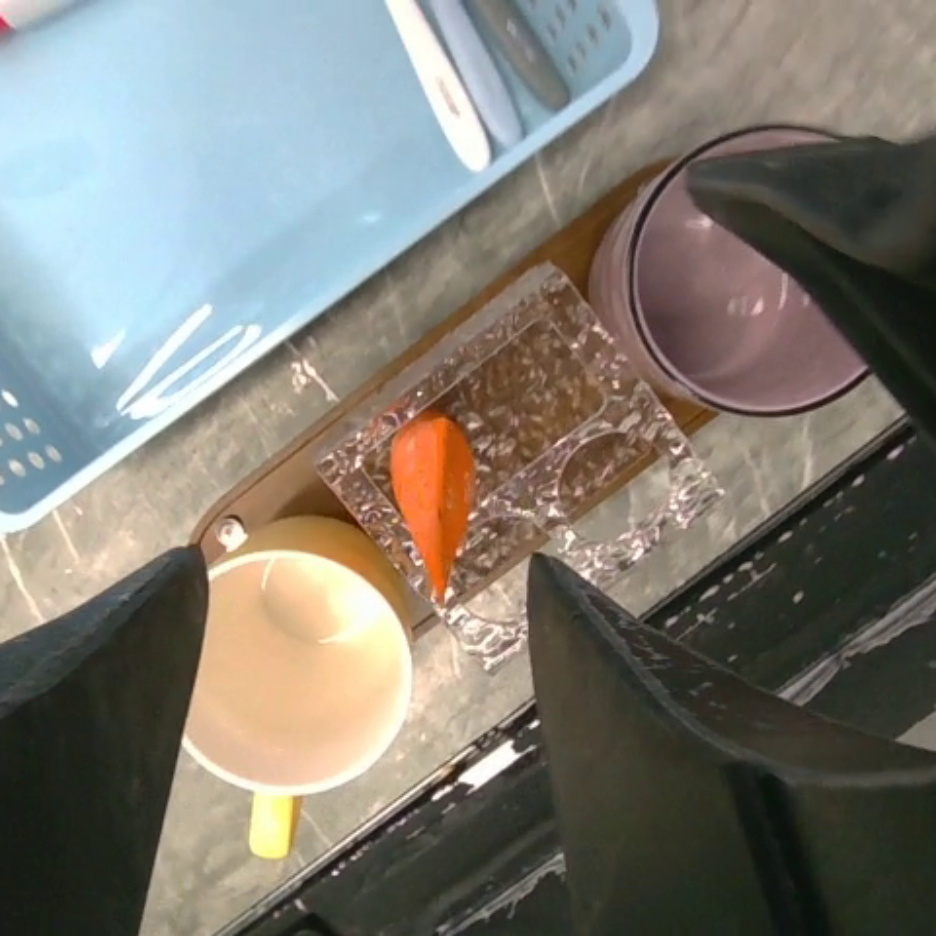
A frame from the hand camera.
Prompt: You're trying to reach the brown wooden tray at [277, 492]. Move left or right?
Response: left

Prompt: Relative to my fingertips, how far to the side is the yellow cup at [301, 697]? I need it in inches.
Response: left by 1.2 in

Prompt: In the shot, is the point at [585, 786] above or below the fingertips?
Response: below

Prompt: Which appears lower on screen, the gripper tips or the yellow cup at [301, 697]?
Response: the yellow cup at [301, 697]

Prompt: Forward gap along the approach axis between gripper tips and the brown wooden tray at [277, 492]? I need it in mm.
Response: 139 mm

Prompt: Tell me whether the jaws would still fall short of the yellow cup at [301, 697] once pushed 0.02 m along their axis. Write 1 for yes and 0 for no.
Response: 1

